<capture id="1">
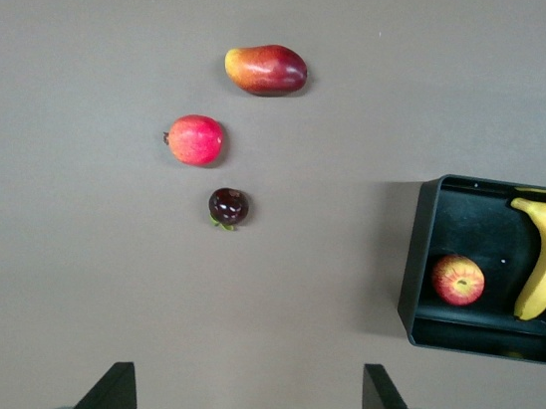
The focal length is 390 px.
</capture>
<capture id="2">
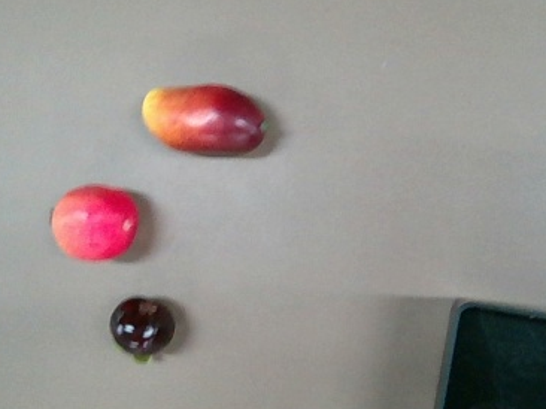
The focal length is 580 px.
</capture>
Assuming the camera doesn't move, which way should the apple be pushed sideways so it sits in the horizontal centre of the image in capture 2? right
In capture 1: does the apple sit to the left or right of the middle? right
